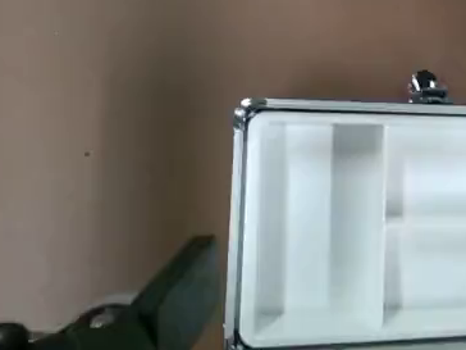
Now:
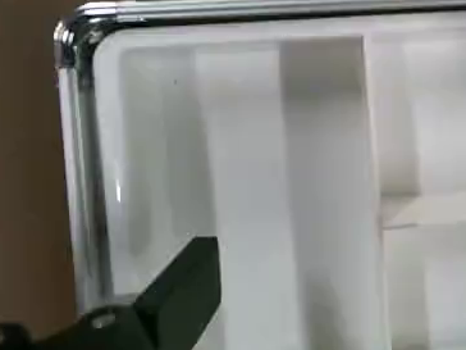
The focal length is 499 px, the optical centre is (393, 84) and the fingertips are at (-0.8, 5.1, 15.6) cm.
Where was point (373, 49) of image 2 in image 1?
[388, 132]
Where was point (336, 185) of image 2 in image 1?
[356, 205]
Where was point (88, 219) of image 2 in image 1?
[238, 214]
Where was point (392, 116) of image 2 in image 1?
[393, 168]
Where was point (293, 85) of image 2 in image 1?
[339, 145]
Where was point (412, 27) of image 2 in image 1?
[410, 122]
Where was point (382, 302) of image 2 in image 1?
[376, 276]
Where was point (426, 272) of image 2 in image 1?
[402, 262]
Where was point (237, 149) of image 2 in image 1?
[304, 179]
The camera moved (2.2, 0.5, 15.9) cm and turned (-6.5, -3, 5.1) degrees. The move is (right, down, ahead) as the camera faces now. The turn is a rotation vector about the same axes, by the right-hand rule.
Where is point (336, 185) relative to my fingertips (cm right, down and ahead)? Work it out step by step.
Same point in image 1: (356, 205)
Lens distortion: small
With the camera's turn undone = (356, 205) rotated by (6.5, 3, -5.1) degrees = (391, 148)
Disparity in x = 391 - 336 = 55 px
Pixels from centre = 391 - 393 = -2 px
Depth = (focal length · move right - pixels from centre · move ahead) / disparity = (499 · 2.2 - (-2) · 15.9) / 55 = (1097.8 - (-31.8)) / 55 = 1129.6 / 55 = 20.5 cm
Right of the camera = (x - centre x) · depth / focal length = (336 - 393) · 20.5 / 499 = -2.3 cm
Down from the camera = (y - centre y) · depth / focal length = (185 - 84) · 20.5 / 499 = 4.1 cm
Offset = (right, down, depth) - fingertips = (-2.3, 4.1, 20.5) - (-0.8, 5.1, 15.6) = (-1.5, -1.0, 4.9) cm
Between the fingers? no
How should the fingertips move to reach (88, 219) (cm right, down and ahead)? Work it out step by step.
Same point in image 1: (238, 214)
Lens distortion: small
With the camera's turn undone = (238, 214) rotated by (6.5, 3, -5.1) degrees = (279, 165)
Disparity in x = 279 - 88 = 191 px
Pixels from centre = 279 - 393 = -114 px
Depth = (focal length · move right - pixels from centre · move ahead) / disparity = (499 · 2.2 - (-114) · 15.9) / 191 = (1097.8 - (-1812.6)) / 191 = 2910.4 / 191 = 15.2 cm
Right of the camera = (x - centre x) · depth / focal length = (88 - 393) · 15.2 / 499 = -9.3 cm
Down from the camera = (y - centre y) · depth / focal length = (219 - 84) · 15.2 / 499 = 4.1 cm
Offset = (right, down, depth) - fingertips = (-9.3, 4.1, 15.2) - (-0.8, 5.1, 15.6) = (-8.5, -1.0, -0.4) cm
Between the fingers? no
